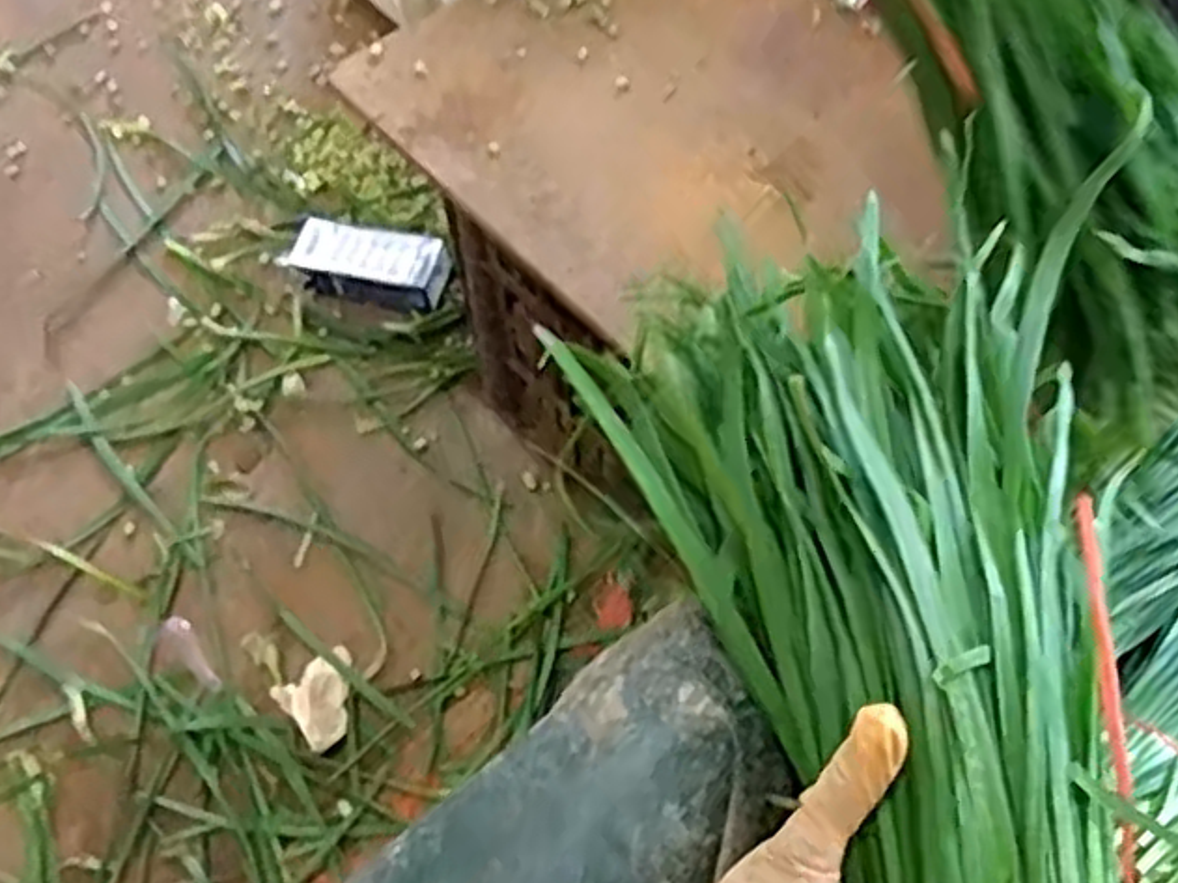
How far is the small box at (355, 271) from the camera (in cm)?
100.5
